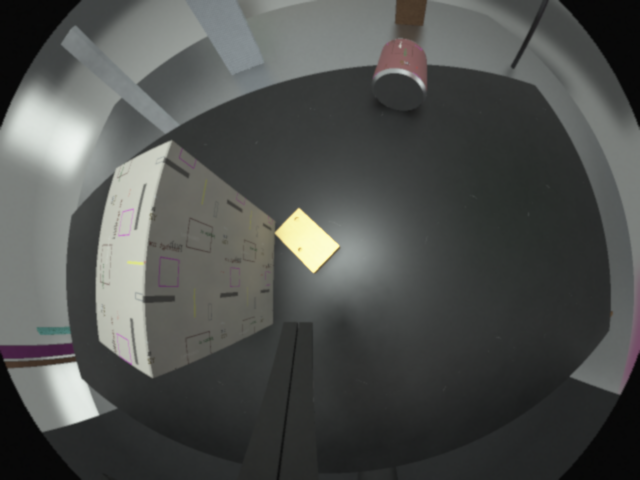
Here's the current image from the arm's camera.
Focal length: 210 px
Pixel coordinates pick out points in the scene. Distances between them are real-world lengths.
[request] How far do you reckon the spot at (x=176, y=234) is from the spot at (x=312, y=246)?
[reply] Approximately 14 centimeters
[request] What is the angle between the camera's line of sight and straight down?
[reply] Approximately 14 degrees
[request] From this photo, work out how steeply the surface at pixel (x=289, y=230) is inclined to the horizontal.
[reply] Approximately 0 degrees
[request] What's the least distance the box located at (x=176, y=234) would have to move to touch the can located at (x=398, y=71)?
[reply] Approximately 21 centimeters
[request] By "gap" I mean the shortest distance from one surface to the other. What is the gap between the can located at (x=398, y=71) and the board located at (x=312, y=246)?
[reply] Approximately 19 centimeters
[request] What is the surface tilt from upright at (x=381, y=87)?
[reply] Approximately 0 degrees
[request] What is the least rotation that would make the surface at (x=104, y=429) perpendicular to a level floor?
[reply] Approximately 0 degrees
